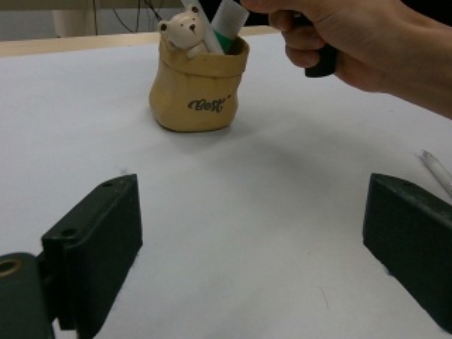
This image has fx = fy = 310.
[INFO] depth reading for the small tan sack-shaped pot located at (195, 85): 25.1 cm.
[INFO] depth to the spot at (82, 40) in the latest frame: 45.4 cm.
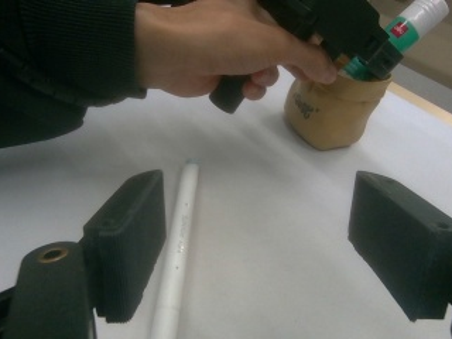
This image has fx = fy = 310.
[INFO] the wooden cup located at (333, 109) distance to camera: 26.6 cm.
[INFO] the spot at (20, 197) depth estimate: 20.4 cm.
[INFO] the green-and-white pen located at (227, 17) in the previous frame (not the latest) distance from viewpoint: 23.8 cm.
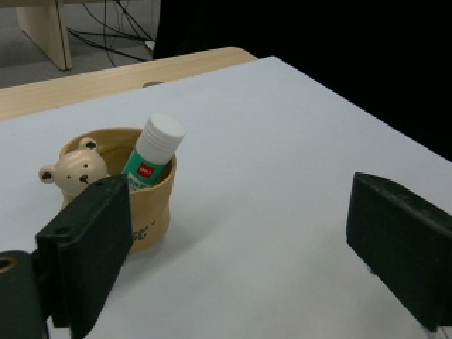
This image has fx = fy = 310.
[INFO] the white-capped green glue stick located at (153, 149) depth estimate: 19.4 cm.
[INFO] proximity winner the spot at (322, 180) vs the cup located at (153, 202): The cup located at (153, 202).
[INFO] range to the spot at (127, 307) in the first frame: 15.8 cm.
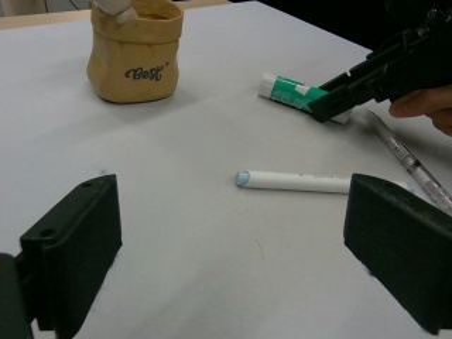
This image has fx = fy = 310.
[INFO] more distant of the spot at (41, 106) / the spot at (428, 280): The spot at (41, 106).
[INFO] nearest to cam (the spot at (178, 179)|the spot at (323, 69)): The spot at (178, 179).
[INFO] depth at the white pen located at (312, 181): 23.3 cm.
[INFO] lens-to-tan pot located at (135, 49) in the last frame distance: 24.3 cm.
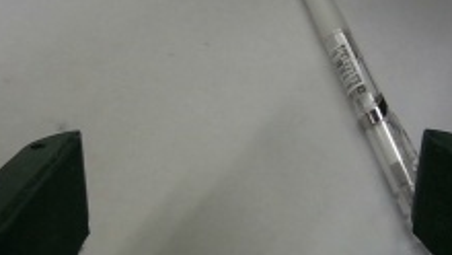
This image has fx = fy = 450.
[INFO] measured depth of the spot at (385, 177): 16.4 cm.
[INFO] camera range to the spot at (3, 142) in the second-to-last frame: 21.2 cm.
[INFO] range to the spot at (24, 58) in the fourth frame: 30.3 cm.
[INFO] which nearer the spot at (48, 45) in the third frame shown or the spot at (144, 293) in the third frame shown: The spot at (144, 293) in the third frame shown.
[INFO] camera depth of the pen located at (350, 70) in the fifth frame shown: 17.6 cm.
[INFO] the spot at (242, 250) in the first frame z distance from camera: 19.8 cm.
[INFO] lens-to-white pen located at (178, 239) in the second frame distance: 18.8 cm.
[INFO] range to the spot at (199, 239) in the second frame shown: 20.4 cm.
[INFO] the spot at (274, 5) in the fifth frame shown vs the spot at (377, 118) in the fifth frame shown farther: The spot at (274, 5) in the fifth frame shown.
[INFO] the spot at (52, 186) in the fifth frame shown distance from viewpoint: 8.0 cm.
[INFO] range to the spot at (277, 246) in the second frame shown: 21.0 cm.
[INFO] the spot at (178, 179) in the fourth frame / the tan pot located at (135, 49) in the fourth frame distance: 11.4 cm.
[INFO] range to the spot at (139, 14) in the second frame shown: 17.1 cm.
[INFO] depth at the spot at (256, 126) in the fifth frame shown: 16.4 cm.
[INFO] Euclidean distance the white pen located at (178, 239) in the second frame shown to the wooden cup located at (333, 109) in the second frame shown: 17.4 cm.
